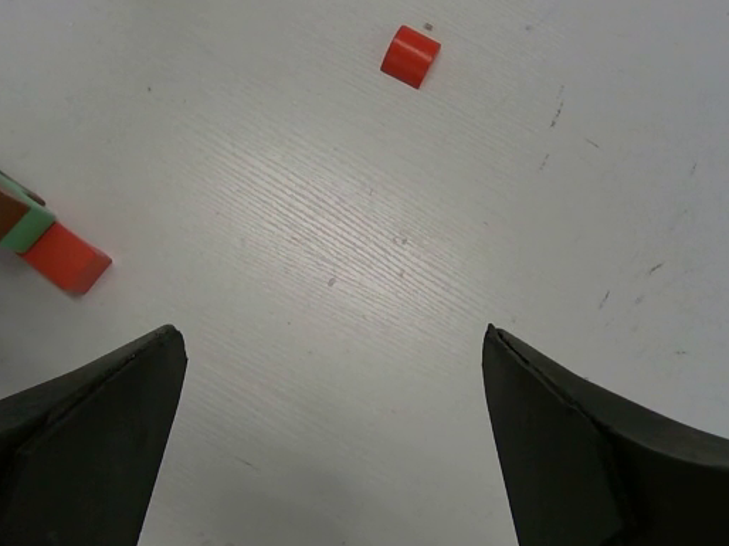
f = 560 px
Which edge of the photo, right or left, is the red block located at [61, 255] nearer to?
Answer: left
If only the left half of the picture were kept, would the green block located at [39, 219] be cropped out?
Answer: no
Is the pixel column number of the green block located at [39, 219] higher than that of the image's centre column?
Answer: no
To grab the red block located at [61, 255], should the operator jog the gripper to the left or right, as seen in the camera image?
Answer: left
